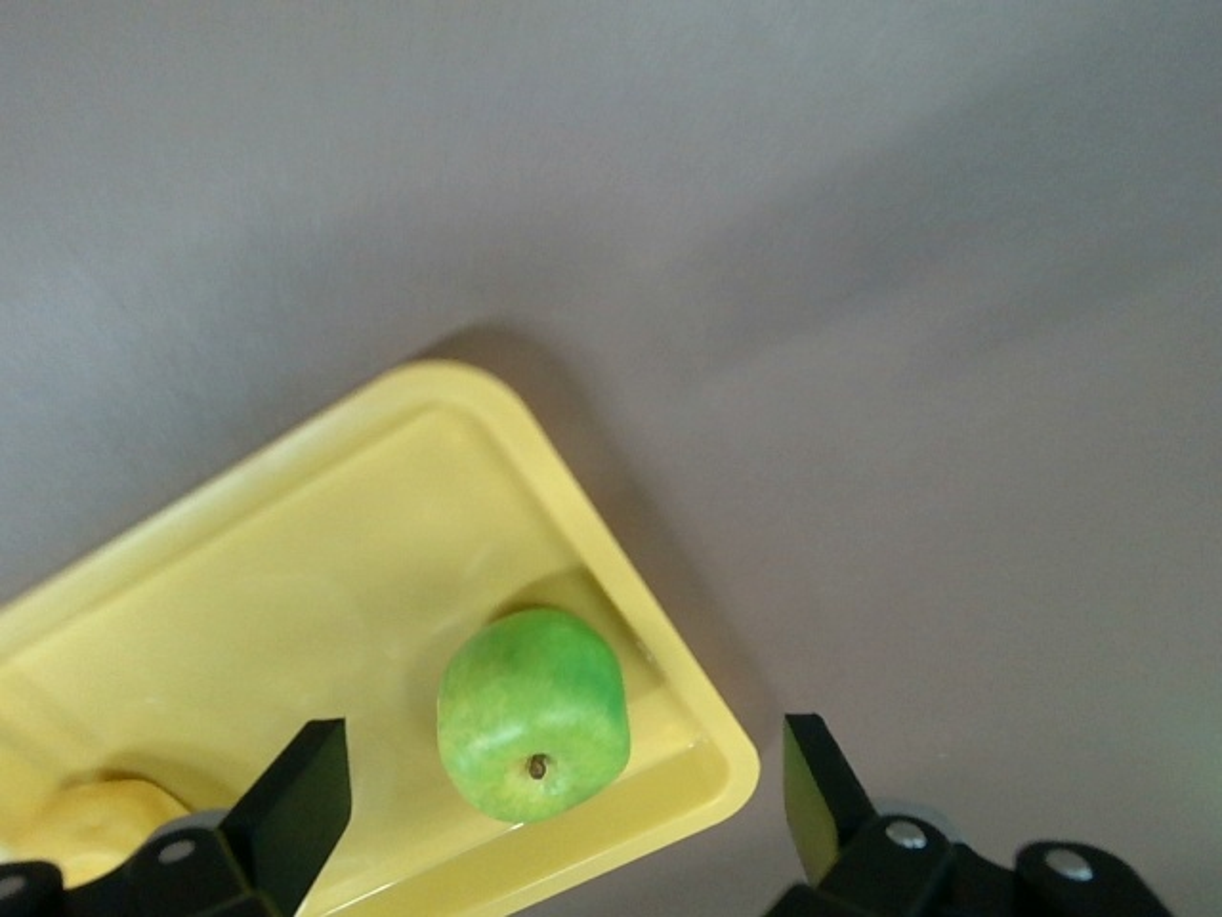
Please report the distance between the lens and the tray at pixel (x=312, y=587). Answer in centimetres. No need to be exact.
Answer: 32 cm.
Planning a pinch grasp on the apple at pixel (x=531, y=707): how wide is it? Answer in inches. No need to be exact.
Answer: Around 3 in, I'd say.
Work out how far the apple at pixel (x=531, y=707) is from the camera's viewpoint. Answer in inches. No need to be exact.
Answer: The camera is 11 in from the apple at pixel (x=531, y=707).
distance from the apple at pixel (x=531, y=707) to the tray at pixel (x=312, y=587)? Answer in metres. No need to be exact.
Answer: My estimate is 0.12 m.
